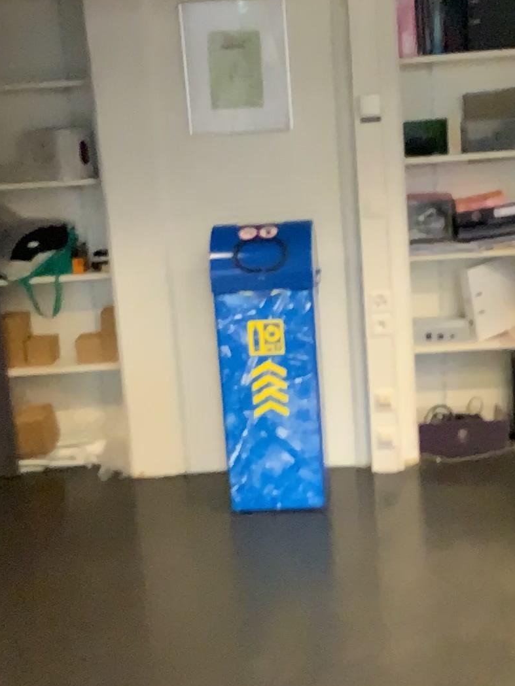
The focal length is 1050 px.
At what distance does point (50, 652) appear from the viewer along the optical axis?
3.04 metres

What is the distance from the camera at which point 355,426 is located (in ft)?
14.1

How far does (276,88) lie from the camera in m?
4.13

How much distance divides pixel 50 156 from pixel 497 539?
2.45 m

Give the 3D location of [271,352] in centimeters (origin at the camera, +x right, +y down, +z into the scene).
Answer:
(5, 4, 385)

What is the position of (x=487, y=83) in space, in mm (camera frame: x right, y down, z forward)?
(957, -1083, 4326)

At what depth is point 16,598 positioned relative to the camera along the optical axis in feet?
11.2

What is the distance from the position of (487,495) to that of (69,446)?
1.90 meters

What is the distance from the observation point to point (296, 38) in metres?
4.08

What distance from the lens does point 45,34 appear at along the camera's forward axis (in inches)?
176

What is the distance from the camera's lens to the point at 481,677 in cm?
274

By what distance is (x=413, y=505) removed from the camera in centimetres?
399

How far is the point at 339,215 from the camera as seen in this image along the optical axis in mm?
4198

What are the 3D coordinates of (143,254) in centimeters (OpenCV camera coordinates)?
(-47, -36, 431)

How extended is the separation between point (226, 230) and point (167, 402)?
0.90 m
